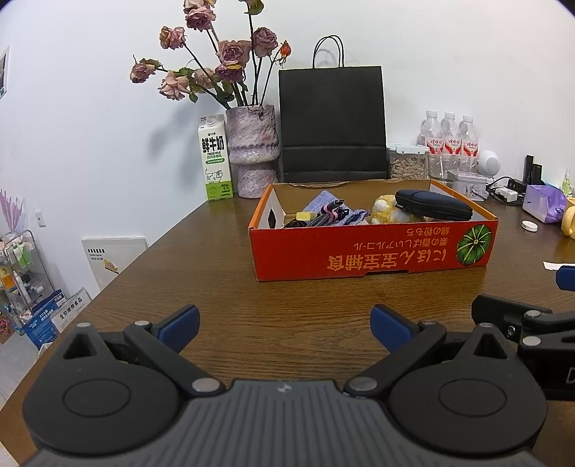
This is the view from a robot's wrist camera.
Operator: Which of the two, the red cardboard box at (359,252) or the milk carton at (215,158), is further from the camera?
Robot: The milk carton lies farther out.
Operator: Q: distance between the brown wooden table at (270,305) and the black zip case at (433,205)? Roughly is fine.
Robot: approx 23 cm
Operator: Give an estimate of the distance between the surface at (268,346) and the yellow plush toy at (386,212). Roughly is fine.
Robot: I get 29 cm.
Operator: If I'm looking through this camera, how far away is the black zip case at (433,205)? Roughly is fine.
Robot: Roughly 29 cm.
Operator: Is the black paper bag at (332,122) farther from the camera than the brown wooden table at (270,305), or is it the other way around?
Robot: The farther one is the black paper bag.
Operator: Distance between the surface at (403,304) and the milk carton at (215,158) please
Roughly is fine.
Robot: roughly 60 cm
